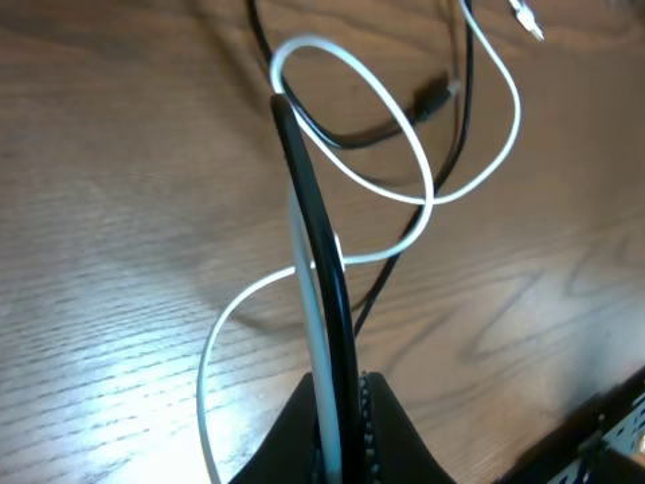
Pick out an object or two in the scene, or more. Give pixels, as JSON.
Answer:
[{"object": "black cable", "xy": [315, 202]}, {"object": "white cable", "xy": [516, 113]}]

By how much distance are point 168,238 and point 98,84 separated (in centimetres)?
7.2

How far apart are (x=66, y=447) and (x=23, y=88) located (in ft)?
0.521

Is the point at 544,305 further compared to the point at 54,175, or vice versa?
the point at 544,305

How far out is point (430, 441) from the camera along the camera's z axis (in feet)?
1.134

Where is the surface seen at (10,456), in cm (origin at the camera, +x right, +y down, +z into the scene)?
(-13.7, 9.4, 19.7)

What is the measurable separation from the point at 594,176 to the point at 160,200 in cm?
38.2

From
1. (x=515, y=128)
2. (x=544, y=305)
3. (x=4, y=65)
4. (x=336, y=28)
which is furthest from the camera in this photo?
(x=544, y=305)

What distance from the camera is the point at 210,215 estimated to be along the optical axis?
22.1cm

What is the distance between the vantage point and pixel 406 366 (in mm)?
314

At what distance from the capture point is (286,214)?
0.242 metres

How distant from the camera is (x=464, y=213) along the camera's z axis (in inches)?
12.32

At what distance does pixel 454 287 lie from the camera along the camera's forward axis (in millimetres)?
324

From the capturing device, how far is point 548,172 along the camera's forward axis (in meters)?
0.356

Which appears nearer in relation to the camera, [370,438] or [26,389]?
[370,438]

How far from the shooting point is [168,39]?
19.6cm

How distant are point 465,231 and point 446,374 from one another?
0.374 feet

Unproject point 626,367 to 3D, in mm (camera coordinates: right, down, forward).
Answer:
(379, 157, 518)
